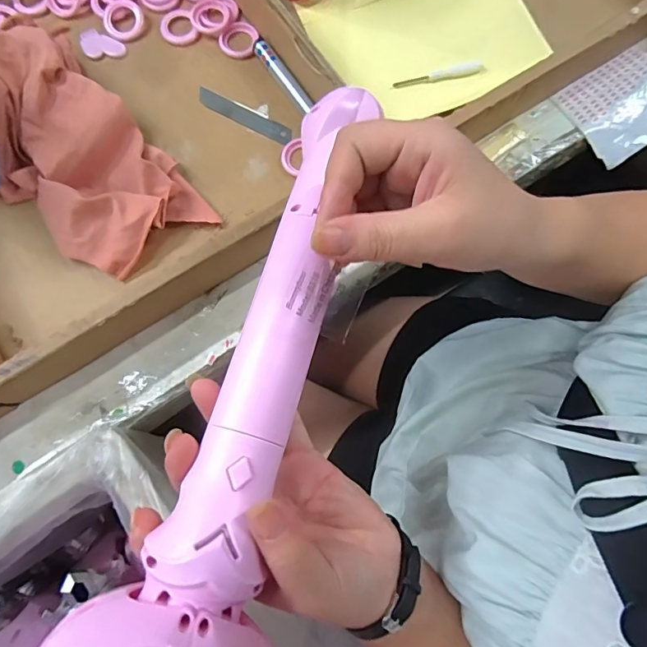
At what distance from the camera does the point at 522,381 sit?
1.179ft

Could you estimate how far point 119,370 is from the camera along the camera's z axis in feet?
1.24

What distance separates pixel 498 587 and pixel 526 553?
0.87 inches

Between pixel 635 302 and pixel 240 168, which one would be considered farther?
pixel 240 168

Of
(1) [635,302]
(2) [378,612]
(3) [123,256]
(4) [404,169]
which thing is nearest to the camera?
(4) [404,169]

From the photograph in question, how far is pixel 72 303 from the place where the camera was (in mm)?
380

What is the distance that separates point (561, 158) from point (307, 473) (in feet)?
1.24

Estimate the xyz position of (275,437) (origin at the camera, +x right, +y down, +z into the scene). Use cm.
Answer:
(-2.1, 5.0, 20.6)

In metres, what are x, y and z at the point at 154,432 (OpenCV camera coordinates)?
(-0.144, 0.093, 0.398)

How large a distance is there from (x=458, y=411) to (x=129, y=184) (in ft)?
1.09

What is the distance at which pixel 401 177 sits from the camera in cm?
20.8

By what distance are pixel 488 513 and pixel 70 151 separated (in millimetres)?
390

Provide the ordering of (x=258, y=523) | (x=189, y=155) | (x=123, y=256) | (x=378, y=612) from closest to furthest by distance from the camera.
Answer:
(x=258, y=523), (x=378, y=612), (x=123, y=256), (x=189, y=155)

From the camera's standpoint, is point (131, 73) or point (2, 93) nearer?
point (2, 93)

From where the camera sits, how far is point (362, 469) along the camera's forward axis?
506 mm

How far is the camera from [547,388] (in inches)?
13.51

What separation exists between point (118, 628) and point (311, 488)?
0.10 metres

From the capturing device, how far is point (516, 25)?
1.481ft

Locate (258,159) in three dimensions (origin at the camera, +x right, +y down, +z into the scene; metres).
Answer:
(-0.058, -0.146, 0.414)

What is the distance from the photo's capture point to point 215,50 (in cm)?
43.8

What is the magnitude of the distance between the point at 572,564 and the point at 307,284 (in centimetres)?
17.7

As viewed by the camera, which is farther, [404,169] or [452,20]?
[452,20]

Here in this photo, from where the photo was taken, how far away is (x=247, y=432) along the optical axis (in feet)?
0.66
